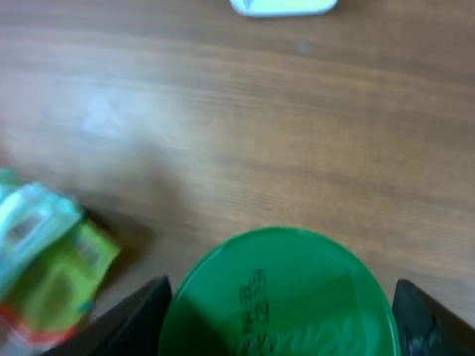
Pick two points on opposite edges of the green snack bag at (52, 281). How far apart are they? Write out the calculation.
True size ≈ 5.3 cm
Edge pixels: (31, 264), (87, 310)
Apparent size = sqrt((87 - 31)^2 + (310 - 264)^2) = 72 px
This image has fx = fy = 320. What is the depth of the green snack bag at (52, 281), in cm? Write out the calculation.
Distance = focal length * true size / apparent size = 320 * 5.3 / 72 = 23.6 cm
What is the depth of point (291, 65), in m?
0.27
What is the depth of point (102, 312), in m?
0.24
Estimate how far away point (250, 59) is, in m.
0.27
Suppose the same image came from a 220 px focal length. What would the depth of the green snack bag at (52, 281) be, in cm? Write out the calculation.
Distance = focal length * true size / apparent size = 220 * 5.3 / 72 = 16.2 cm
